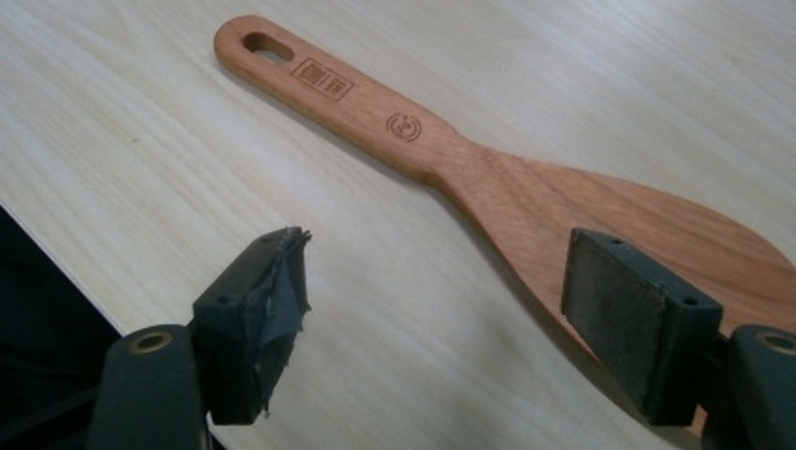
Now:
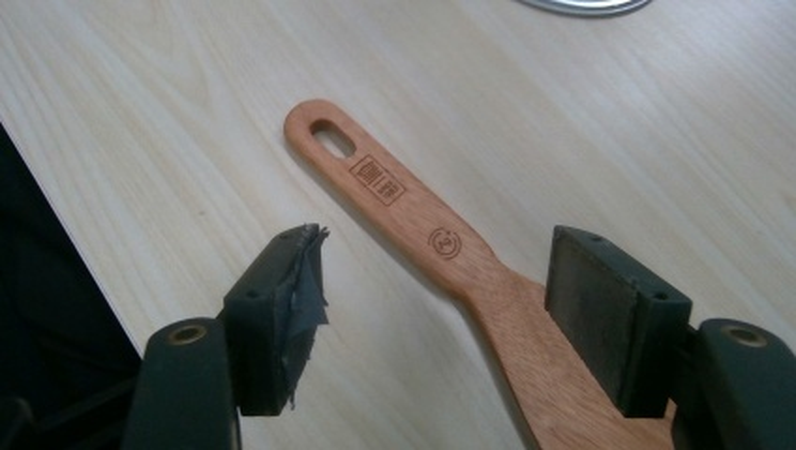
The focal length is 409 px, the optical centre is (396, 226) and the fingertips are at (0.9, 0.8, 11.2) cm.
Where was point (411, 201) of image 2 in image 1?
[361, 93]
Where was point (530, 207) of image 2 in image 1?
[485, 93]
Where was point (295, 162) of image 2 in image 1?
[231, 80]
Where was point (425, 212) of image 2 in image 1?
[377, 102]
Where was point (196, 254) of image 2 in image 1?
[134, 180]
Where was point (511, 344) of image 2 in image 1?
[493, 212]
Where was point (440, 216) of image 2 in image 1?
[393, 103]
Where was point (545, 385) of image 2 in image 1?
[537, 247]
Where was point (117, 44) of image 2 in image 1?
out of view
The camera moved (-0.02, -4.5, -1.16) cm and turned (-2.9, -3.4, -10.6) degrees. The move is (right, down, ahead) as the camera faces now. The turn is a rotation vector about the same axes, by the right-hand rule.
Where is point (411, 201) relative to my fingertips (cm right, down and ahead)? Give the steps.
In image 1: (361, 93)
Lens distortion: small
Corrected for the turn = (361, 93) rotated by (2.9, 3.4, 10.6) degrees = (412, 68)
Disparity in y = 68 − 201 = -133 px
Pixels from centre = 68 − 226 = -158 px
Depth = (focal length × move down − pixels from centre × move ahead) / disparity = (409 × (-4.5) − (-158) × (-1.16)) / (-133) = (-1840.5 − 183.28) / (-133) = -2023.78 / (-133) = 15.2 cm
Right of the camera = (x − centre x) × depth / focal length = (411 − 396) × 15.2 / 409 = 0.6 cm
Down from the camera = (y − centre y) × depth / focal length = (201 − 226) × 15.2 / 409 = -0.9 cm
From the fingertips = (right, down, depth) − fingertips = (0.6, -0.9, 15.2) − (0.9, 0.8, 11.2) = (-0.3, -1.7, 4.0) cm
Would closing now pinch that exact spot? no
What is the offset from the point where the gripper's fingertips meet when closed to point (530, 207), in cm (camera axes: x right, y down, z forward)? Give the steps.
In image 1: (485, 93)
Lens distortion: small
Corrected for the turn = (485, 93) rotated by (2.9, 3.4, 10.6) degrees = (538, 89)
Disparity in y = 89 − 207 = -118 px
Pixels from centre = 89 − 226 = -137 px
Depth = (focal length × move down − pixels from centre × move ahead) / disparity = (409 × (-4.5) − (-137) × (-1.16)) / (-118) = (-1840.5 − 158.92) / (-118) = -1999.42 / (-118) = 16.9 cm
Right of the camera = (x − centre x) × depth / focal length = (530 − 396) × 16.9 / 409 = 5.5 cm
Down from the camera = (y − centre y) × depth / focal length = (207 − 226) × 16.9 / 409 = -0.8 cm
From the fingertips = (right, down, depth) − fingertips = (5.5, -0.8, 16.9) − (0.9, 0.8, 11.2) = (4.6, -1.6, 5.7) cm
Would closing now pinch that exact spot? no
